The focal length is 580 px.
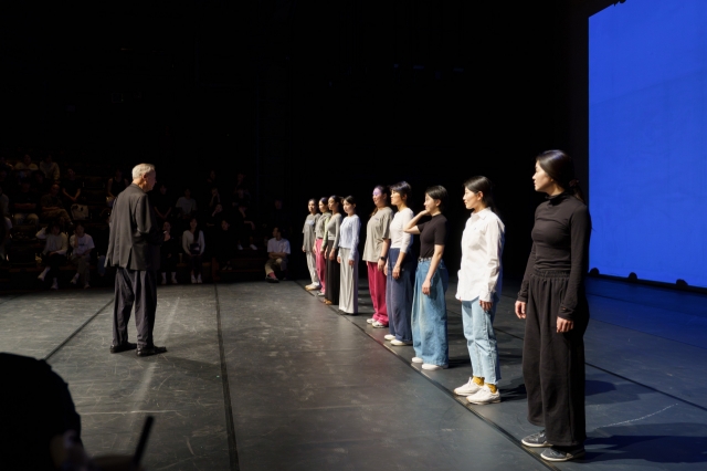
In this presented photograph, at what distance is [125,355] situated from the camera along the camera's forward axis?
17.0ft

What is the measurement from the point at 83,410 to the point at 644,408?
359cm

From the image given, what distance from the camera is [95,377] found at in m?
4.43

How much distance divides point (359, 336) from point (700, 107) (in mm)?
6605

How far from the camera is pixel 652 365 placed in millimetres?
4836

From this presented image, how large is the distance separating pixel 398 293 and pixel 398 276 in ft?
0.68

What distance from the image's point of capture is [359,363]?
491 centimetres

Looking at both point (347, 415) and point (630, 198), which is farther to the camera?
point (630, 198)

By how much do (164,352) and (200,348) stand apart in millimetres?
336

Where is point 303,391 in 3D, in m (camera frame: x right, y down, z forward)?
(-0.36, 1.11, 4.09)

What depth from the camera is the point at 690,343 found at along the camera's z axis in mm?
5703

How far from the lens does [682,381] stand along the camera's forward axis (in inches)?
170

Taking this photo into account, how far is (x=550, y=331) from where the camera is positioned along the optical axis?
2.88 m

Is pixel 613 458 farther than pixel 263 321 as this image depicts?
No

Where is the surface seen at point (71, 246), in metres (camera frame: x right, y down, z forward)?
(-5.20, 0.19, 10.59)

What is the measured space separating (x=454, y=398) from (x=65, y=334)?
433 centimetres

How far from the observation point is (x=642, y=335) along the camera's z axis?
20.0ft

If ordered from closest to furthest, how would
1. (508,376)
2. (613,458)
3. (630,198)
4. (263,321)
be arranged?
(613,458)
(508,376)
(263,321)
(630,198)

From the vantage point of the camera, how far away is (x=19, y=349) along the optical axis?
5.35m

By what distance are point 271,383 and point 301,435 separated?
44.2 inches

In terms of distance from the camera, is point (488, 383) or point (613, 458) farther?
point (488, 383)

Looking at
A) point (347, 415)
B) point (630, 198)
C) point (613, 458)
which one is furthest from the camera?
point (630, 198)

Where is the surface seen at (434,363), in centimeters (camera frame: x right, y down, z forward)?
(66, 104, 471)
